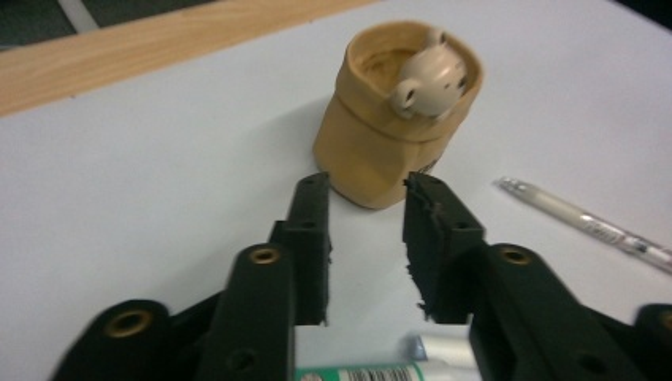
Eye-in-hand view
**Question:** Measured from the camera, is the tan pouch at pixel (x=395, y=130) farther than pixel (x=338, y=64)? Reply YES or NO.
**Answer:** NO

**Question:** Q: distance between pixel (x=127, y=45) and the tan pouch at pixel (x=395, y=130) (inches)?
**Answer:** Approximately 10.3 inches.

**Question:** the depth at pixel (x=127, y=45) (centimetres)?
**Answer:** Roughly 29.1 centimetres.

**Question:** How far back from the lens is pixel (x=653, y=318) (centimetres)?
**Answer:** Pixel (x=653, y=318) sits about 6.0 centimetres away.

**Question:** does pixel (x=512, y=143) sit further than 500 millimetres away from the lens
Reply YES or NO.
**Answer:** NO

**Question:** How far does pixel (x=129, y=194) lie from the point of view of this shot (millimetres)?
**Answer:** About 191 millimetres from the camera.

